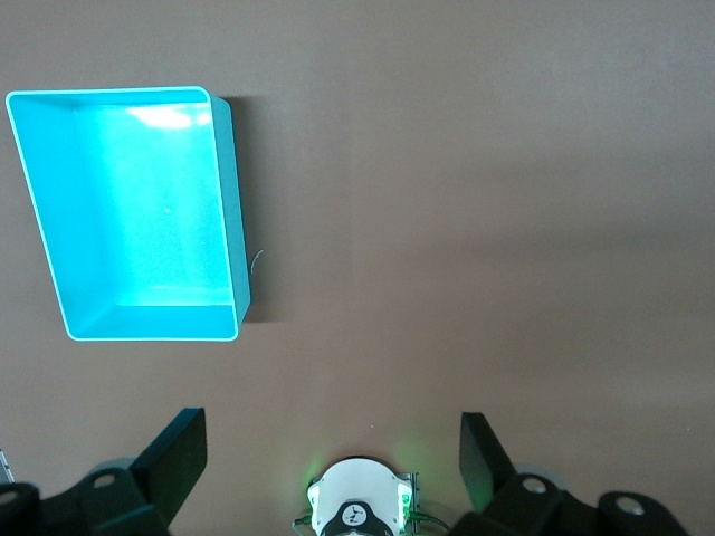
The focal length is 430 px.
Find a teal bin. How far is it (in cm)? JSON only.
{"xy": [130, 168], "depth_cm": 62.0}
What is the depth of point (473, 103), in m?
0.579
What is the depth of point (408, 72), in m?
0.569
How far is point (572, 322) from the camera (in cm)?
68.0
